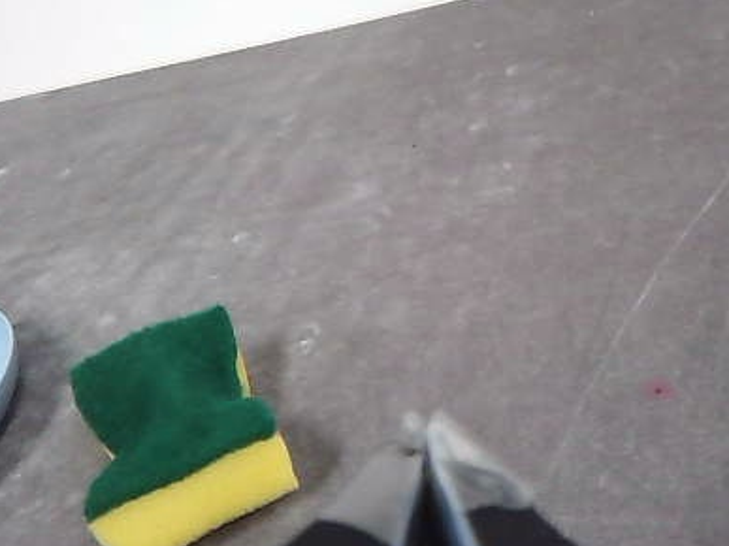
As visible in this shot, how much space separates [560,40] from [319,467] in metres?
0.408

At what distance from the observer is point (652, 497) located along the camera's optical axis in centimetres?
25.8

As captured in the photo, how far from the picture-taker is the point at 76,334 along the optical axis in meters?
0.457

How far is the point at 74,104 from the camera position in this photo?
32.71 inches

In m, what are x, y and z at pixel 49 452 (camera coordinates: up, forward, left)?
(-0.077, 0.376, 0.134)

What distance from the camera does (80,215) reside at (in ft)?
1.944

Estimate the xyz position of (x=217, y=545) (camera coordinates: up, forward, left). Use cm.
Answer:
(-9.5, 30.0, 5.1)

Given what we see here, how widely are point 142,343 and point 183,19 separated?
1.808ft

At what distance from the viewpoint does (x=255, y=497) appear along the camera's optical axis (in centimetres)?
29.6

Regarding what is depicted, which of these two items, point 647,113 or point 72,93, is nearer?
point 647,113

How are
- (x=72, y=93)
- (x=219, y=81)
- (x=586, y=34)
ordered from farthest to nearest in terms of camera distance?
(x=72, y=93) → (x=219, y=81) → (x=586, y=34)

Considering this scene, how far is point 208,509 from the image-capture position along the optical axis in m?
0.291

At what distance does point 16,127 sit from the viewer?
0.823m

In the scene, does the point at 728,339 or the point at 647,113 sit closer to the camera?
the point at 728,339

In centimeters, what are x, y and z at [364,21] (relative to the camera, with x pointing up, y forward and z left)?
(23.2, 78.8, 0.0)

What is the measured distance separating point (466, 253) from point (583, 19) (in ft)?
1.004

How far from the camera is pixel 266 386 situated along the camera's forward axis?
368 mm

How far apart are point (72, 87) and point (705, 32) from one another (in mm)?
621

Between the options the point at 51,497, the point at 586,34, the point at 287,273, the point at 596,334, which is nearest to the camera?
the point at 596,334

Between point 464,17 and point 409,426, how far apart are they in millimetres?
491

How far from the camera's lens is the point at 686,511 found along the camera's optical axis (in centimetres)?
25.1

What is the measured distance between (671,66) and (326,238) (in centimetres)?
24.1

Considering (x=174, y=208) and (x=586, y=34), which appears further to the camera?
(x=586, y=34)
